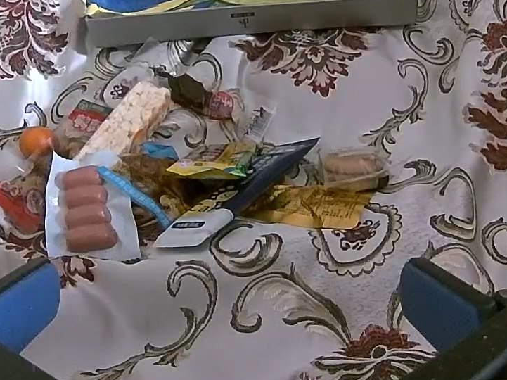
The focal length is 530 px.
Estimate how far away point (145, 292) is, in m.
0.303
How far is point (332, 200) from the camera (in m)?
0.361
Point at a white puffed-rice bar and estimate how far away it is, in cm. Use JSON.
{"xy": [147, 103], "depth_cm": 43.5}
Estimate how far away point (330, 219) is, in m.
0.346
